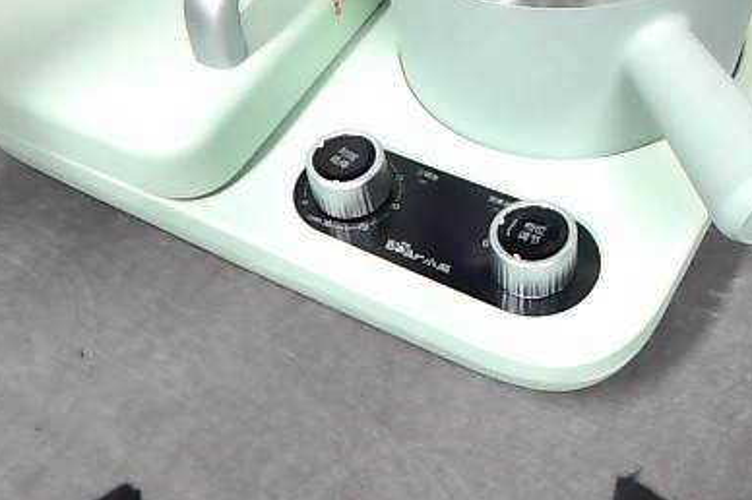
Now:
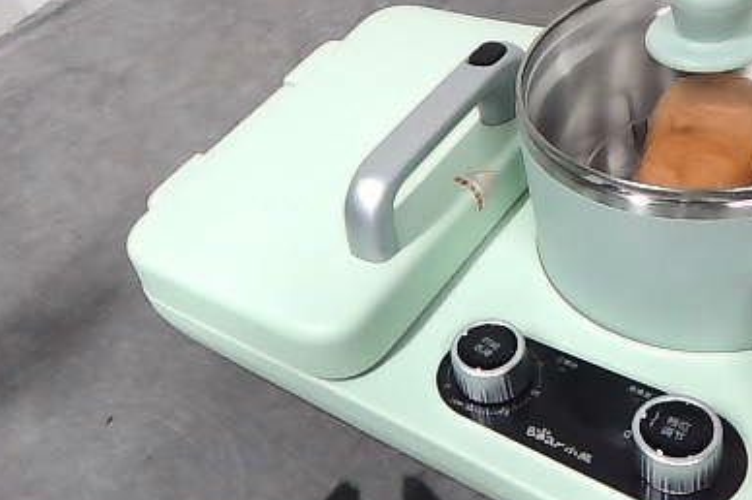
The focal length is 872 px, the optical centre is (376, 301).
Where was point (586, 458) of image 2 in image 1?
[445, 269]
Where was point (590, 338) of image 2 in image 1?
[452, 149]
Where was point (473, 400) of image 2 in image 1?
[332, 215]
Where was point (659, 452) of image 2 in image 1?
[516, 257]
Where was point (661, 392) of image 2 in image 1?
[520, 200]
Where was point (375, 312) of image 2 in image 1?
[224, 124]
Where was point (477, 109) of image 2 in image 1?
out of view
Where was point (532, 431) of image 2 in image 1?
[391, 244]
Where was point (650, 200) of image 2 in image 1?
out of view
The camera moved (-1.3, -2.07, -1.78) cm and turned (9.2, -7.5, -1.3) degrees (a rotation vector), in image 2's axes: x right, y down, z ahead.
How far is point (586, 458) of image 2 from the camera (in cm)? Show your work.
Match in image 1: (445, 269)
Lens distortion: small
With the camera's turn undone = (445, 269) rotated by (-9.2, 7.5, 1.3) degrees = (562, 413)
Disparity in y = 413 - 458 = -45 px
Pixels from centre = 413 - 301 = 112 px
Depth = (focal length · move down - pixels from centre · move ahead) / disparity = (872 · (-2.07) - 112 · (-1.78)) / (-45) = (-1805.04 - (-199.36)) / (-45) = -1605.68 / (-45) = 35.7 cm
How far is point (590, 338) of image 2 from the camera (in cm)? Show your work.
Match in image 1: (452, 149)
Lens distortion: small
With the camera's turn undone = (452, 149) rotated by (-9.2, 7.5, 1.3) degrees = (569, 292)
Disparity in y = 292 - 338 = -46 px
Pixels from centre = 292 - 301 = -9 px
Depth = (focal length · move down - pixels from centre · move ahead) / disparity = (872 · (-2.07) - (-9) · (-1.78)) / (-46) = (-1805.04 - 16.02) / (-46) = -1821.06 / (-46) = 39.6 cm
